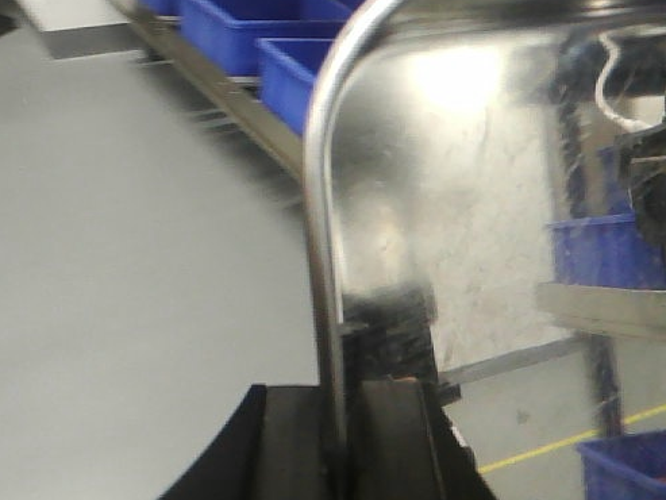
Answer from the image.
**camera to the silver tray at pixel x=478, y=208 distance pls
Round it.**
About 7 in.

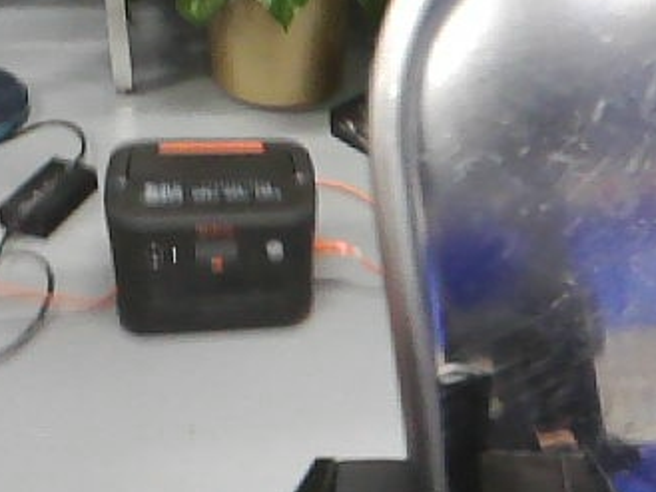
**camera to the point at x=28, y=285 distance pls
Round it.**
About 70 in.

